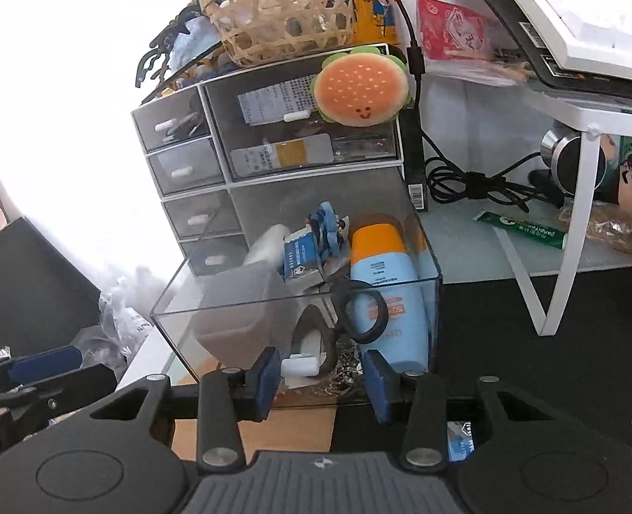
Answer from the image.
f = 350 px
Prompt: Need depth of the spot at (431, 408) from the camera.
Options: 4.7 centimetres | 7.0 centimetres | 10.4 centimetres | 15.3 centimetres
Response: 7.0 centimetres

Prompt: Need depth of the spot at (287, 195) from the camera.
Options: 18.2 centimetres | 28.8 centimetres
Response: 28.8 centimetres

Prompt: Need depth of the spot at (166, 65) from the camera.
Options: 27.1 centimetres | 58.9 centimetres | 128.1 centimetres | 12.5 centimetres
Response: 27.1 centimetres

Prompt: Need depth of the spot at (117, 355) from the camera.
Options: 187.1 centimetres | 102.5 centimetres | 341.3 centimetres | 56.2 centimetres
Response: 56.2 centimetres

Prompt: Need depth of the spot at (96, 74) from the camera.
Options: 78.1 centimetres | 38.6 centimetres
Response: 38.6 centimetres

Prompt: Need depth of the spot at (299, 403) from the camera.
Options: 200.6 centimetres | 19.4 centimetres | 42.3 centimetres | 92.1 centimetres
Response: 19.4 centimetres

